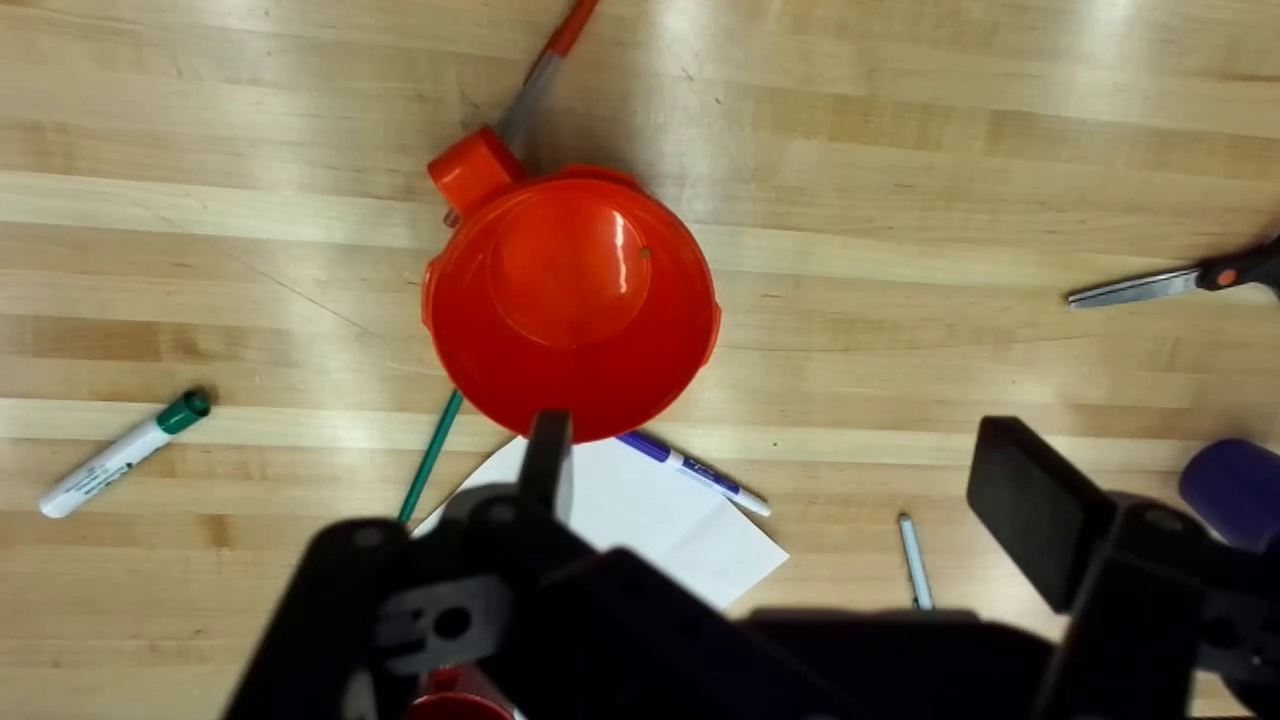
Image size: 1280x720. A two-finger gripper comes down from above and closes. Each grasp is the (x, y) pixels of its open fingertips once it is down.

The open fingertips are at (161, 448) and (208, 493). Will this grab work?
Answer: No

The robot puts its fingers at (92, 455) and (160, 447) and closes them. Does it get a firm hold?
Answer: No

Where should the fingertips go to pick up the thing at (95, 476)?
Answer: [[99, 429], [153, 472]]

